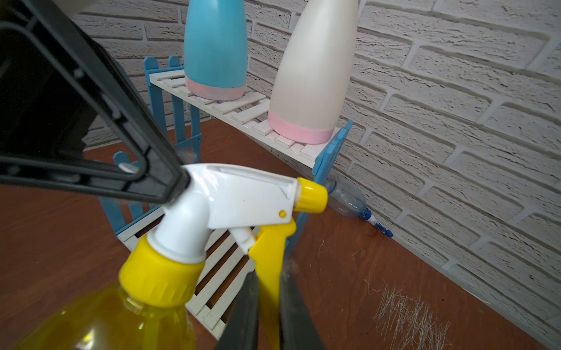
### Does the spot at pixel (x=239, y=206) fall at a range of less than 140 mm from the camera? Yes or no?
Yes

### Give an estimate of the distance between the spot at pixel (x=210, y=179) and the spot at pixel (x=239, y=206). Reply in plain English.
Somewhere around 19 mm.

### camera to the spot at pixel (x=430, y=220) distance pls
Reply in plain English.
I'd estimate 492 mm.

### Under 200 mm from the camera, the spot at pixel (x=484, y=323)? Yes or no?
No

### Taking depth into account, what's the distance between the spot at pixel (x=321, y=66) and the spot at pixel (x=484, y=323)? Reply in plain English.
roughly 604 mm

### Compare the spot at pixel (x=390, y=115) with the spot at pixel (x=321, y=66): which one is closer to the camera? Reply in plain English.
That's the spot at pixel (x=321, y=66).

